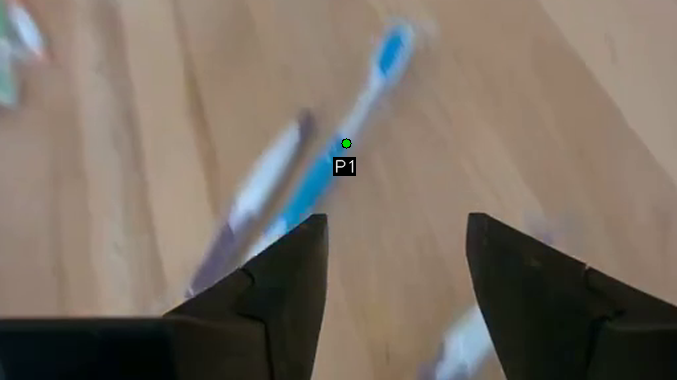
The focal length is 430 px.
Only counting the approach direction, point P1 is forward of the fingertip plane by 10.6 cm.
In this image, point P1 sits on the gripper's left.
